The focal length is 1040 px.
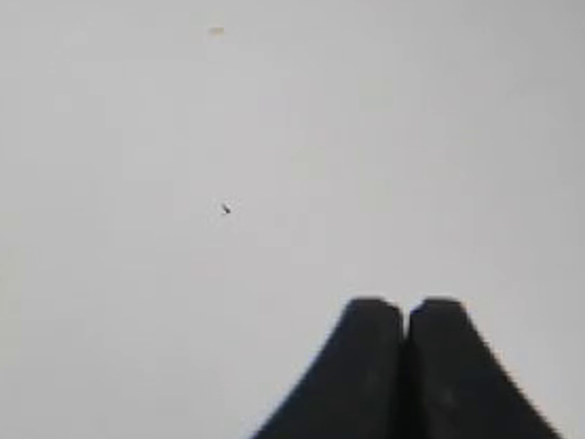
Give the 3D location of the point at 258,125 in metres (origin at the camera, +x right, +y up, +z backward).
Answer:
(-0.016, 0.044, -0.493)

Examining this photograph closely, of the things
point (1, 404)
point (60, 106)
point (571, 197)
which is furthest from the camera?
point (60, 106)

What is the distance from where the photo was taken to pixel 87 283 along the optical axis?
0.412 m

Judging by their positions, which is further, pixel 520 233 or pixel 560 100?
pixel 560 100

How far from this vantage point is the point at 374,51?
54.3cm

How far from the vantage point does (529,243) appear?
0.414m

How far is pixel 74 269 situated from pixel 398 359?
0.332 metres

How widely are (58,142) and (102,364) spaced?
0.147m

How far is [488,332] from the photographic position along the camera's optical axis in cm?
37.7

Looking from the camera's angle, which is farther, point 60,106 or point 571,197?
point 60,106

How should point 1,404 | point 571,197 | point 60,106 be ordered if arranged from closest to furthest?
point 1,404, point 571,197, point 60,106

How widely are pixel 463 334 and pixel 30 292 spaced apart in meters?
0.326

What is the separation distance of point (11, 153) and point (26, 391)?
149 mm

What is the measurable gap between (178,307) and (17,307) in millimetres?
60

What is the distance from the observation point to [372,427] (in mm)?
88

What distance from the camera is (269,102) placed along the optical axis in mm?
509

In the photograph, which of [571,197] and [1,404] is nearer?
[1,404]

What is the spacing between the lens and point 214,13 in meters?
0.586

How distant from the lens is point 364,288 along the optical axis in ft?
1.312

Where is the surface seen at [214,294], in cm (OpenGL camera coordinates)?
(-2.9, -2.8, -40.3)

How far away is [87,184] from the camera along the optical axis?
18.27 inches

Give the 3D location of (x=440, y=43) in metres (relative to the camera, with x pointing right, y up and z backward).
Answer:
(0.079, 0.094, -0.547)
